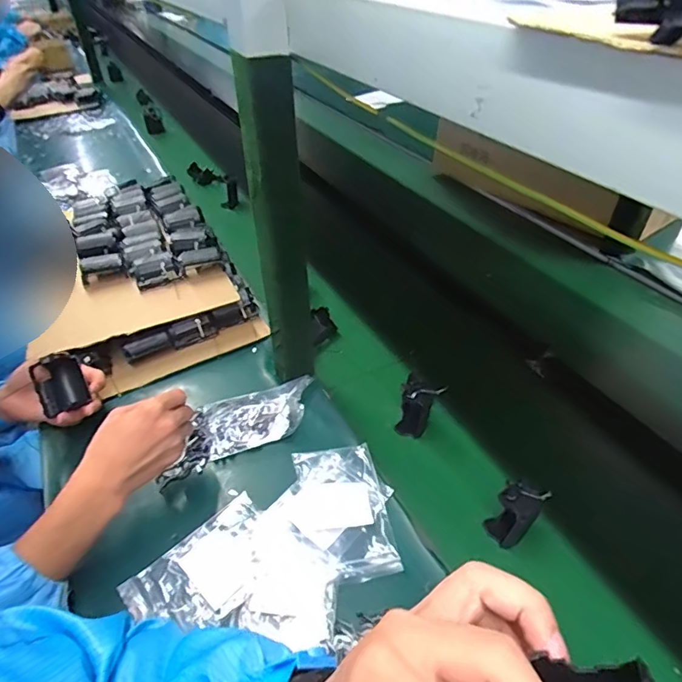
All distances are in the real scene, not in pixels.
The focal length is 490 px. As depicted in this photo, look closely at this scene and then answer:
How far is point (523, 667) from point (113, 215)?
3.108 ft

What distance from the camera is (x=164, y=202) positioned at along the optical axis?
37.51 inches

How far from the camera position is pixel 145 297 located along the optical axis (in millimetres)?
768

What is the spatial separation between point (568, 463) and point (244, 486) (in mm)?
474

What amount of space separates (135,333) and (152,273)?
0.408 feet

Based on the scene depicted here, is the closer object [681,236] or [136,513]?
[136,513]

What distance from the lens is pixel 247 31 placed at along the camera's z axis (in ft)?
1.257

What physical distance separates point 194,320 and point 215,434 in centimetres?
21.1

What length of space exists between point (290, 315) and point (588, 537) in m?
0.527

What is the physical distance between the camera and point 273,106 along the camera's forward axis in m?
0.431

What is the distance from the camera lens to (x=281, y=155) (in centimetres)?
46.3

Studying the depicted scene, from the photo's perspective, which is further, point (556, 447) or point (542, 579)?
point (556, 447)

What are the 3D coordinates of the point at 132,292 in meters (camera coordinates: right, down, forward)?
(-0.331, -0.077, 0.772)

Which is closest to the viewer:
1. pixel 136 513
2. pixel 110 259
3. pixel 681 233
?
pixel 136 513

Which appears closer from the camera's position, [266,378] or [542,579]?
[542,579]

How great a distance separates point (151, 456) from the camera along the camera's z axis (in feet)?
1.642

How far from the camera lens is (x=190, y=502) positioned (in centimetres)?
58.7

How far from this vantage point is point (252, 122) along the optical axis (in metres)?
0.448

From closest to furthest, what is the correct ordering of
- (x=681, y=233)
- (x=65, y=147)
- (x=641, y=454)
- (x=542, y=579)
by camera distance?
(x=542, y=579) < (x=641, y=454) < (x=681, y=233) < (x=65, y=147)

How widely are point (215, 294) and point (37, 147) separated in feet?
4.038

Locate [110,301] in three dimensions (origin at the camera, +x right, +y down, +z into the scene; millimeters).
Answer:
(-355, -60, 749)

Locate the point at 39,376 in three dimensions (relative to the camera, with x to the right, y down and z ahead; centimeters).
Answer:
(-39.0, 4.6, 62.9)

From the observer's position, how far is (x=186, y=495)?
58.5 centimetres
